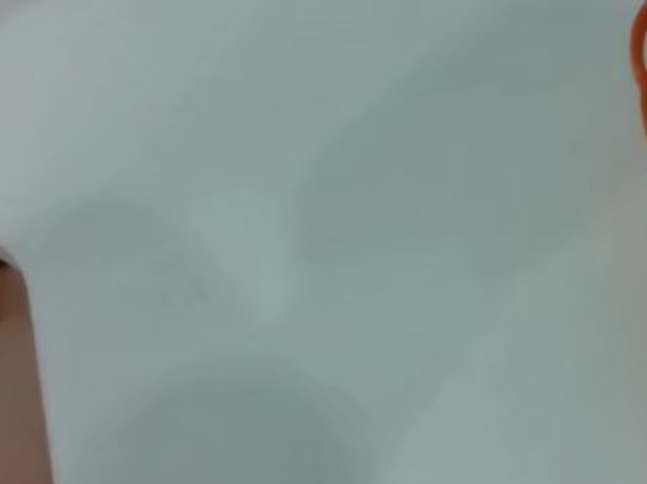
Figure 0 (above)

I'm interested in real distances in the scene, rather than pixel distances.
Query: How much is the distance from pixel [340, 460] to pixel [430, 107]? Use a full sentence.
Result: The direct distance between pixel [340, 460] and pixel [430, 107] works out to 11.5 cm.
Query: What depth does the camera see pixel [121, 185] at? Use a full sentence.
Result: The depth at pixel [121, 185] is 37.6 cm.
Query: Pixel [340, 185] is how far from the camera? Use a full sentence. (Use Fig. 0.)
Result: Judging by eye, pixel [340, 185] is 34.8 cm from the camera.
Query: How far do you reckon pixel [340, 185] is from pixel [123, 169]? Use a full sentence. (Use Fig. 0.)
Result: The real-world distance between pixel [340, 185] and pixel [123, 169] is approximately 7.3 cm.
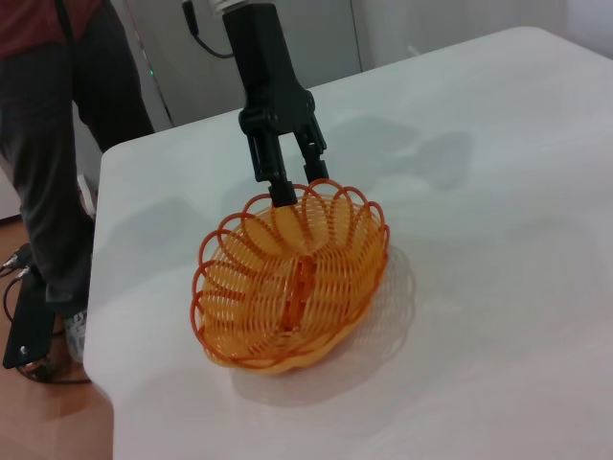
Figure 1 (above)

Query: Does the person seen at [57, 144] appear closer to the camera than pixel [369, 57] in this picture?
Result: Yes.
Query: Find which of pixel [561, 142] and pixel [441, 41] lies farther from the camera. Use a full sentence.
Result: Between pixel [441, 41] and pixel [561, 142], the one that lies farther from the camera is pixel [441, 41].
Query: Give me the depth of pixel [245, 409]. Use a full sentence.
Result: The depth at pixel [245, 409] is 37.7 cm.
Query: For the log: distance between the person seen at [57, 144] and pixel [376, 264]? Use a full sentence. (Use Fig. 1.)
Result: Taking depth into account, the person seen at [57, 144] and pixel [376, 264] are 102.9 cm apart.
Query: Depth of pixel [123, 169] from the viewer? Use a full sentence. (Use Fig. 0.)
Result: Pixel [123, 169] has a depth from the camera of 38.1 cm.
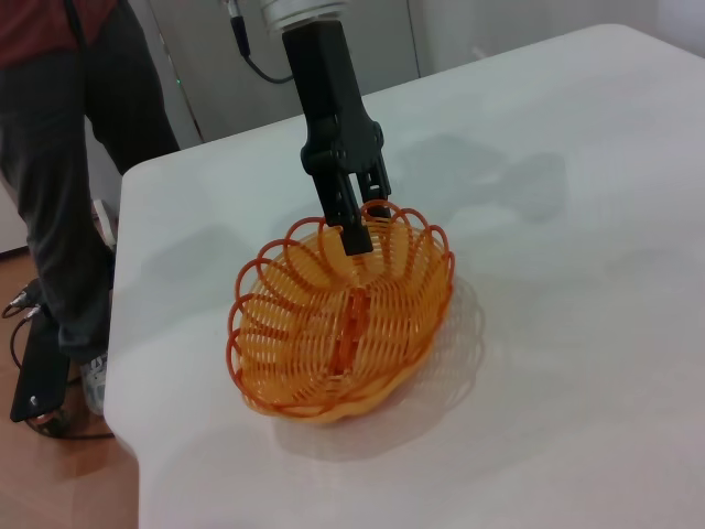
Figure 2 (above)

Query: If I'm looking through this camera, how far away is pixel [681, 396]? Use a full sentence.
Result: The distance from the camera to pixel [681, 396] is 36.9 cm.
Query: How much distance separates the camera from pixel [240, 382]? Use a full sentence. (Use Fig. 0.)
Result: Along the camera's viewing axis, pixel [240, 382] is 31.7 cm out.
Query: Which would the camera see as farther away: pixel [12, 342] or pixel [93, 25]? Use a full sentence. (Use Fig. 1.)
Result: From the camera's viewpoint, the farther of pixel [12, 342] and pixel [93, 25] is pixel [12, 342].
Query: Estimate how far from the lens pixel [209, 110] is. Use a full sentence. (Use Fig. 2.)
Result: The distance between the lens and pixel [209, 110] is 189.0 cm.
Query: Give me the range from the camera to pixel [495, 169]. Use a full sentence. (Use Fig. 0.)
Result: The distance between the lens and pixel [495, 169] is 33.4 cm.
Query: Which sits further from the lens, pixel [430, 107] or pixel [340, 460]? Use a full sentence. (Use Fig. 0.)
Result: For pixel [340, 460] versus pixel [430, 107], the deeper object is pixel [430, 107].
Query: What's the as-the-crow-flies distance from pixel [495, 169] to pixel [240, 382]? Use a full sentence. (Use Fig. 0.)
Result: A string stretched from pixel [495, 169] to pixel [240, 382] would measure 9.1 cm.
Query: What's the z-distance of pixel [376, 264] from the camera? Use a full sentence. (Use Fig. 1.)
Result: The z-distance from the camera to pixel [376, 264] is 42.4 cm.
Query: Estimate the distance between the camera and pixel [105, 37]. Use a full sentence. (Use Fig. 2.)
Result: Judging by eye, pixel [105, 37] is 124.3 cm from the camera.
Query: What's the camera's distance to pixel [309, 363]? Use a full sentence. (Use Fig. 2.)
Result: Relative to the camera, pixel [309, 363] sits at a depth of 40.9 cm.
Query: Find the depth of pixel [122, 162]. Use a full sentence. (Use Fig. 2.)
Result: Measured from the camera, pixel [122, 162] is 142.5 cm away.
